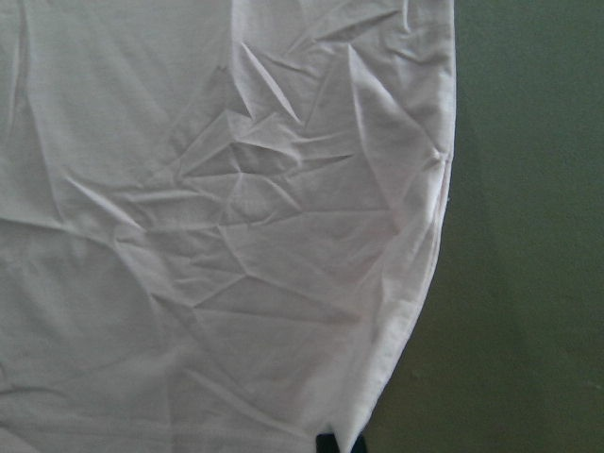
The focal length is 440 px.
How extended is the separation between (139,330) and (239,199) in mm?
83

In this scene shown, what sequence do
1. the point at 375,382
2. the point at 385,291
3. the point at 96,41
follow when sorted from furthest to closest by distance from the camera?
the point at 96,41 > the point at 385,291 > the point at 375,382

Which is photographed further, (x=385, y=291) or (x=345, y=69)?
(x=345, y=69)

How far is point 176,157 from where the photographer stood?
22.5 cm

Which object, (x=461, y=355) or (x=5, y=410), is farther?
(x=5, y=410)

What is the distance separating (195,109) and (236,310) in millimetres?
105

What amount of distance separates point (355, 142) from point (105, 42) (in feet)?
0.49

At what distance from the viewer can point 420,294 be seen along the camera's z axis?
192 mm

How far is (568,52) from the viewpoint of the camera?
199mm

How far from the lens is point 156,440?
213 mm

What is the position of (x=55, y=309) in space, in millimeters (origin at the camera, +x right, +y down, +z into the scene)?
(-130, 44, 228)

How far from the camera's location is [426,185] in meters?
0.20

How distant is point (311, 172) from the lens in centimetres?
21.3

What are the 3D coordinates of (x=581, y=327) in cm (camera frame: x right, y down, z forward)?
(12.0, 4.4, 18.7)

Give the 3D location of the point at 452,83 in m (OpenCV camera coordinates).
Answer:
(0.071, -0.067, 0.206)

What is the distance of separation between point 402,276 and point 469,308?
3.4 cm

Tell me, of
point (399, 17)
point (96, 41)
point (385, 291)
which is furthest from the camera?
point (96, 41)

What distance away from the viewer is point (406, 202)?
8.02 inches

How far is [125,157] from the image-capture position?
0.753 feet

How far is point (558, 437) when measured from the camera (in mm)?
184

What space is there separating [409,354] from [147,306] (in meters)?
0.13

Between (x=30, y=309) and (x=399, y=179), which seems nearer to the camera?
(x=399, y=179)

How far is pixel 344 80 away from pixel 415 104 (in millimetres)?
36
